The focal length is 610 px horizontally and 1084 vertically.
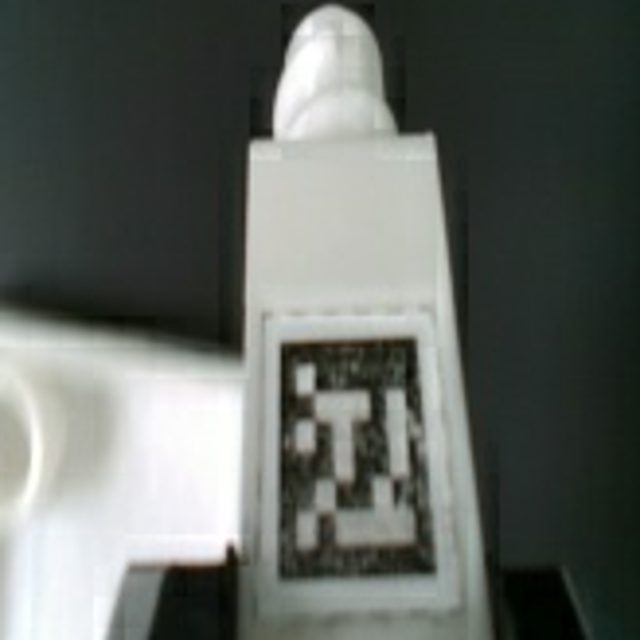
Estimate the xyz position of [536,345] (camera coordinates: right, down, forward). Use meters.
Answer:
(0.092, 0.006, 0.263)

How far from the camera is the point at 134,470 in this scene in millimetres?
250

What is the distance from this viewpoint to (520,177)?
10.24 inches

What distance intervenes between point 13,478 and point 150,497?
5.2cm

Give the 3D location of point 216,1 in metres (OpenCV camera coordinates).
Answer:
(-0.042, -0.073, 0.247)

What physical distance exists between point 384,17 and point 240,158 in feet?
0.223

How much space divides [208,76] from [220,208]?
31 mm

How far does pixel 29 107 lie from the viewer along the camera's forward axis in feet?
0.798

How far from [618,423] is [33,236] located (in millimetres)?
247

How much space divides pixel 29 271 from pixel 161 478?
0.070 m

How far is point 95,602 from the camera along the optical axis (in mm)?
250

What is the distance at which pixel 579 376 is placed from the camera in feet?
0.868

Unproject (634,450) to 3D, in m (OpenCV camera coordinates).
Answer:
(0.135, 0.031, 0.267)

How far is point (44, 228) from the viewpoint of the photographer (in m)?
0.245

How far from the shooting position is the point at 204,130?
0.248 metres

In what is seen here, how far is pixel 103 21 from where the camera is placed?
24.4 cm

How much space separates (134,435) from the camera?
24.9 centimetres

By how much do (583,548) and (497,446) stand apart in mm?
45
